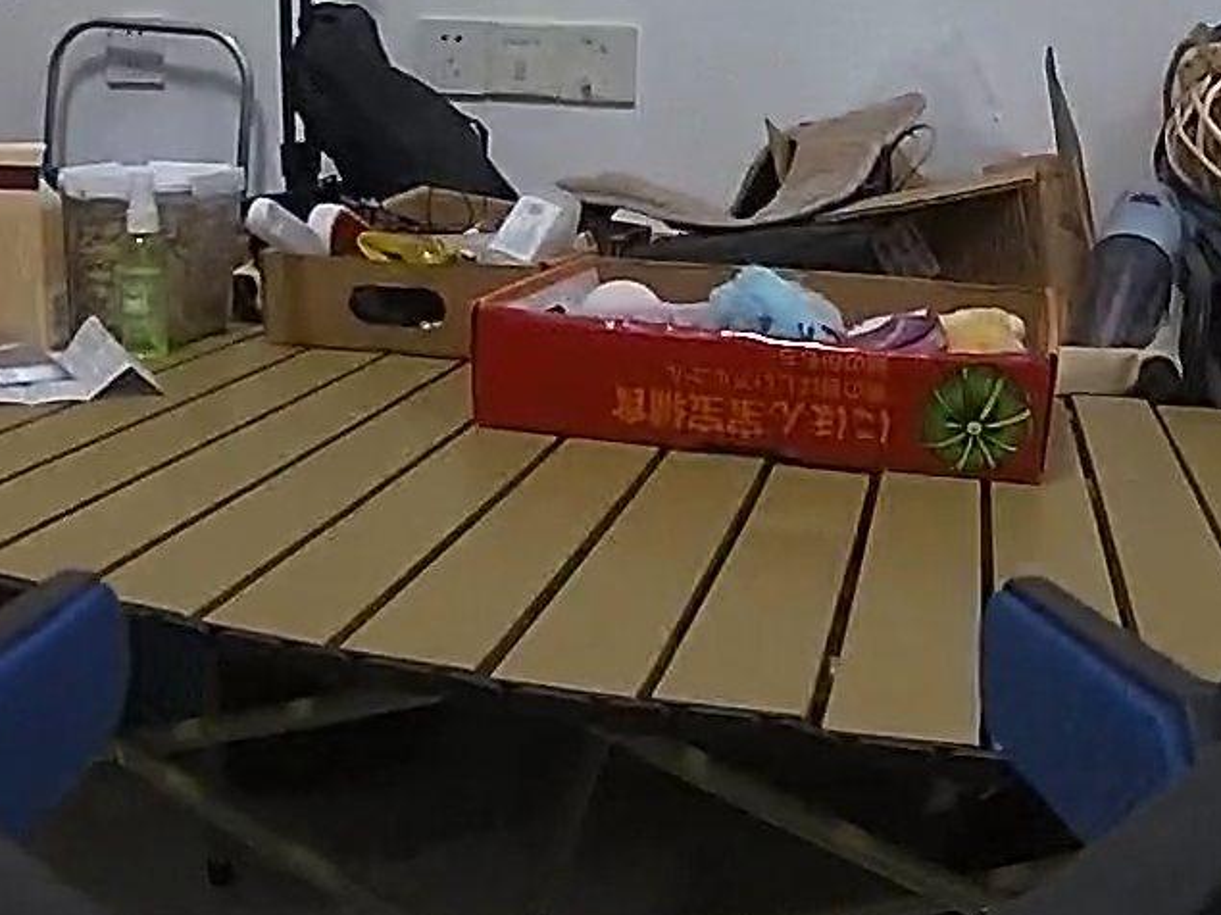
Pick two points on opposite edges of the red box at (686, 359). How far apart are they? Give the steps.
True size ≈ 32.6 cm
Opposite edges: (471, 344), (1054, 386)
Size in pixels = √((1054 − 471)² + (386 − 344)²) = 585 px
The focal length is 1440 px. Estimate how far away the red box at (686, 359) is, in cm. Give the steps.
Distance = focal length × true size / size in pixels = 1440 × 32.6 / 585 = 80.2 cm
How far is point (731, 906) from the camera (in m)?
0.602
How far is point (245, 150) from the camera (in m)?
1.688
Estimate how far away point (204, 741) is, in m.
0.625
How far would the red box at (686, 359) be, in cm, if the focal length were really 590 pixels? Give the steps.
Distance = focal length × true size / size in pixels = 590 × 32.6 / 585 = 32.9 cm
